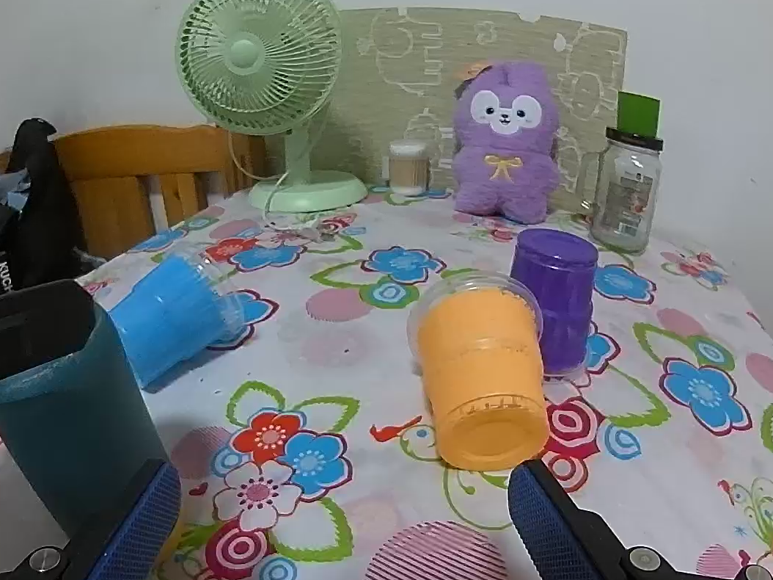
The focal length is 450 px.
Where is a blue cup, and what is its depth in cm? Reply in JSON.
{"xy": [173, 314], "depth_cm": 26.0}
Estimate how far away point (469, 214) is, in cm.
54.0
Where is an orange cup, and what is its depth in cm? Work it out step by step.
Position in the image: (475, 327)
Opposite edges: (471, 273), (484, 470)
Apparent size = √((484 − 471)² + (470 − 273)²) = 197 px
True size ≈ 9.8 cm
Depth = focal length × true size / apparent size = 450 × 9.8 / 197 = 22.4 cm
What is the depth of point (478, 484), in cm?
20.1
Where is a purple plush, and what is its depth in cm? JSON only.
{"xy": [507, 112], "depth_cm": 47.6}
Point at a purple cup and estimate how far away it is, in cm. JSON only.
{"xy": [552, 261], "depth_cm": 23.5}
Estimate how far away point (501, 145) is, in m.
0.483
